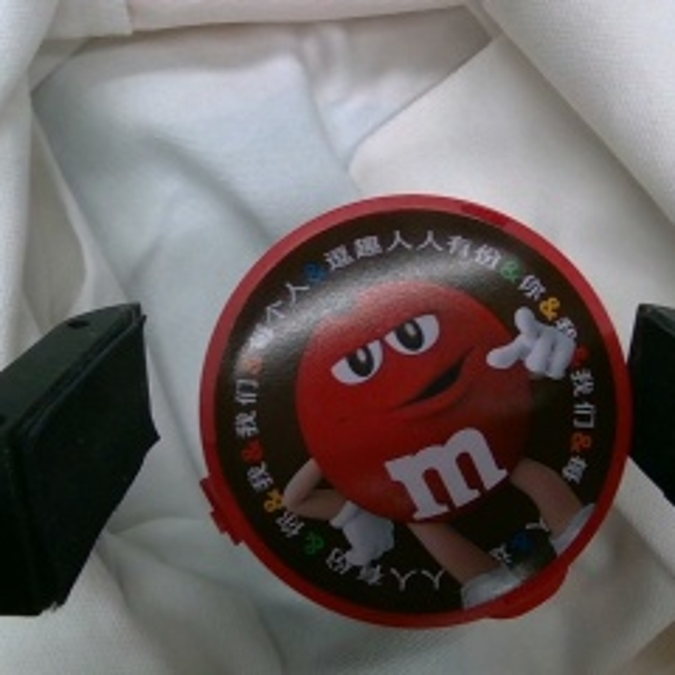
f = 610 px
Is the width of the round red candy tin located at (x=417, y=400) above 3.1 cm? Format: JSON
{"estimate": true}
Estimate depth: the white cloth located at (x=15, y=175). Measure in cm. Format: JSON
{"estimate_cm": 13.3}
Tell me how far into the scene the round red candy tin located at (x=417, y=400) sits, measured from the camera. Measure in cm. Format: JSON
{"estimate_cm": 7.7}
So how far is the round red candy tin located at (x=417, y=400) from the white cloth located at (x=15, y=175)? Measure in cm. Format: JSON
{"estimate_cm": 10.8}
